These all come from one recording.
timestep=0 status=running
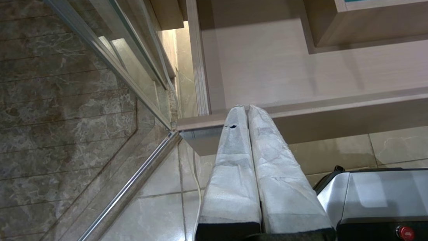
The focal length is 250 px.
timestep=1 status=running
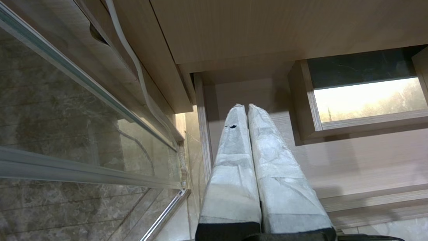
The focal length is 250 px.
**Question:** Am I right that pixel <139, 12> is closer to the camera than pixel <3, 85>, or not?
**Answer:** No.

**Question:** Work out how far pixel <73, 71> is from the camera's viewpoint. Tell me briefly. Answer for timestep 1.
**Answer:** 315 mm from the camera.

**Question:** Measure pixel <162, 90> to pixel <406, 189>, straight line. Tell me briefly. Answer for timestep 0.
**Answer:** approx 623 mm

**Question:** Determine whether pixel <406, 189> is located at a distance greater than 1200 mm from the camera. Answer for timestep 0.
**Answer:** No.

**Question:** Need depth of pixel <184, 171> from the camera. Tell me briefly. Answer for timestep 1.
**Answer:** Its depth is about 902 mm.

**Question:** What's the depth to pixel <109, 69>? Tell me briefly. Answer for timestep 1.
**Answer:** Somewhere near 391 mm.

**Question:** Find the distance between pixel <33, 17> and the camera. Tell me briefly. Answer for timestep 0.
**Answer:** Depth: 886 mm.

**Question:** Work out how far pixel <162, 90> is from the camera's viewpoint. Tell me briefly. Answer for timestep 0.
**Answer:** 725 mm.

